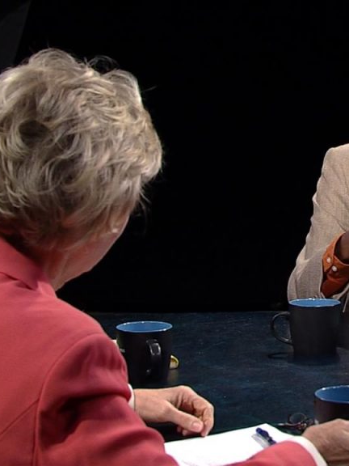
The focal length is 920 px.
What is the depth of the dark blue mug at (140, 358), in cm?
175.6
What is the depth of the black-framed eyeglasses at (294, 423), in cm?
147.6
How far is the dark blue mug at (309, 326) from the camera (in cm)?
192.1
